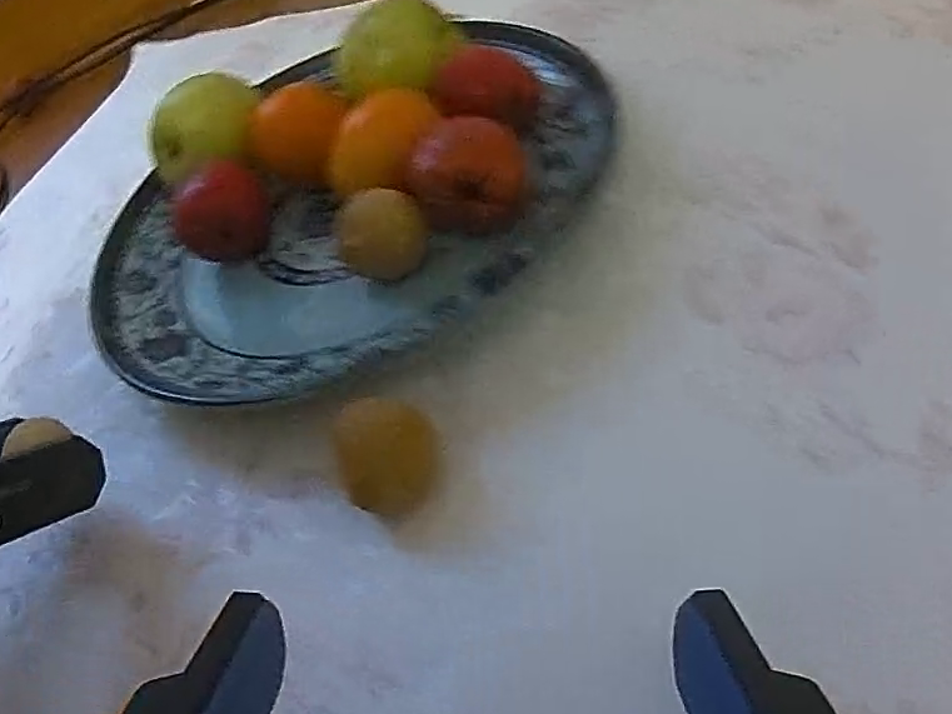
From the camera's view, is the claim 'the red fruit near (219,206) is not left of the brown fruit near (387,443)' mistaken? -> yes
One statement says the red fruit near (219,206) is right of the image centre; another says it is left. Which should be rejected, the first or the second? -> the first
